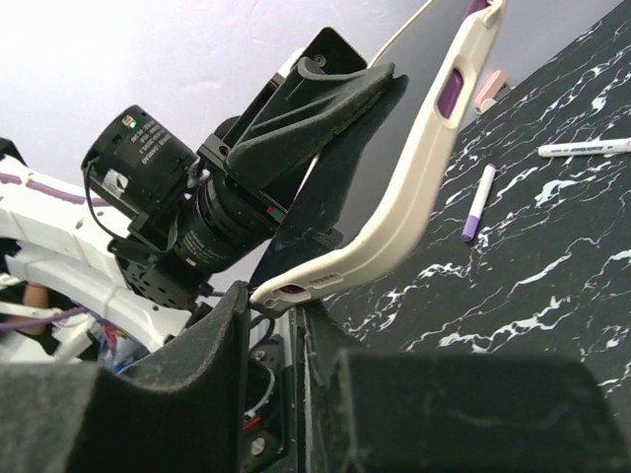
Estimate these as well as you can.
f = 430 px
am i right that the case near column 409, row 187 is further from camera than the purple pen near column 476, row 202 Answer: nope
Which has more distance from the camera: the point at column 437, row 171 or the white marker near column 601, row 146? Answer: the white marker near column 601, row 146
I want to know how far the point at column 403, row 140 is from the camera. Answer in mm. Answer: 105 millimeters
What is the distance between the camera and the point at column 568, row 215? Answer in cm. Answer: 41.5 centimeters
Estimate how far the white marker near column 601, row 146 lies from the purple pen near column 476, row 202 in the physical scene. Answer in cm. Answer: 13.1 centimeters
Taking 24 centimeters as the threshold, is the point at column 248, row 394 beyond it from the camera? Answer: yep
